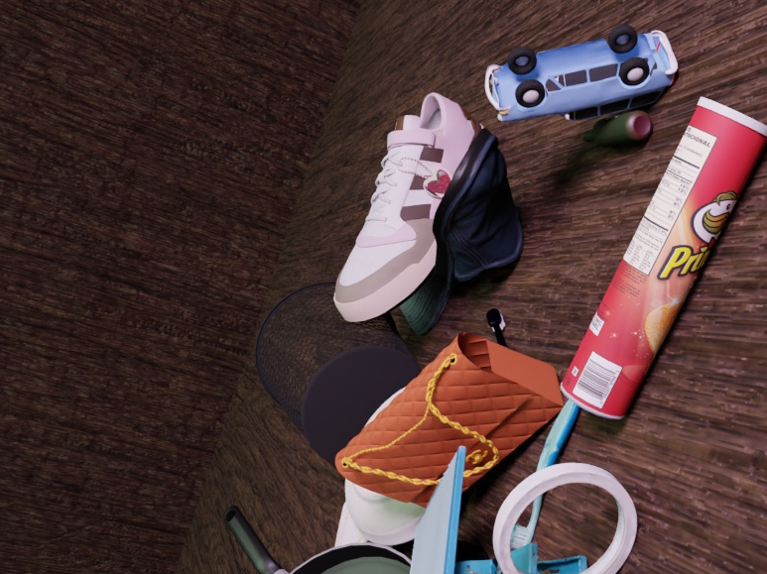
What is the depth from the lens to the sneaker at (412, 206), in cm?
102.8
